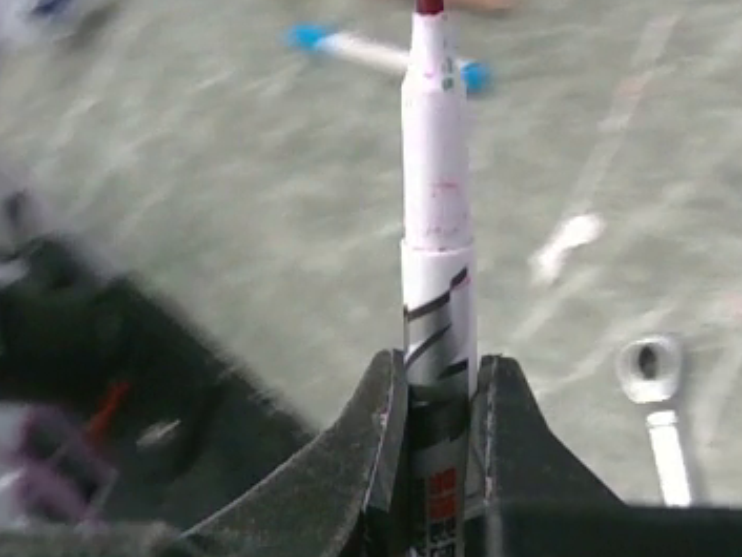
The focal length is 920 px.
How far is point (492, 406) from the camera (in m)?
0.114
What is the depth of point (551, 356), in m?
0.338
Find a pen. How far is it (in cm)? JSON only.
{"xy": [436, 160], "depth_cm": 11.2}
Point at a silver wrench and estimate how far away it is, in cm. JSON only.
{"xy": [646, 368], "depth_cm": 31.3}
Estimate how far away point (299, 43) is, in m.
0.448
